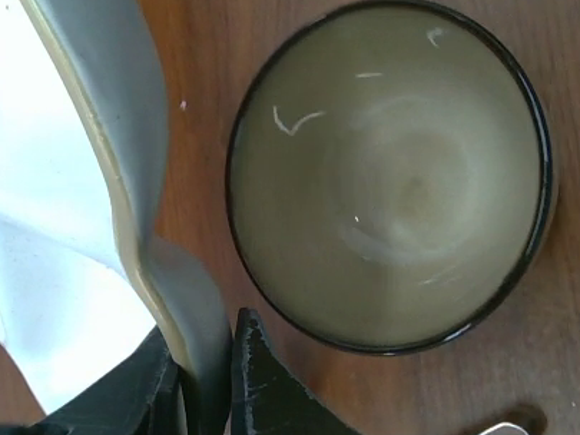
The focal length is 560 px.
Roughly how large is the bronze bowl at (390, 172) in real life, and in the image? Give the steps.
Physical span ≈ 12.6 cm
Edges: (368, 1), (409, 352)
Apparent span = √((409 - 368)² + (352 - 1)²) = 353 px
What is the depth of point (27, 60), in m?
0.159
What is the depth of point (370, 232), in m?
0.259
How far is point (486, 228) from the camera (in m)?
0.224
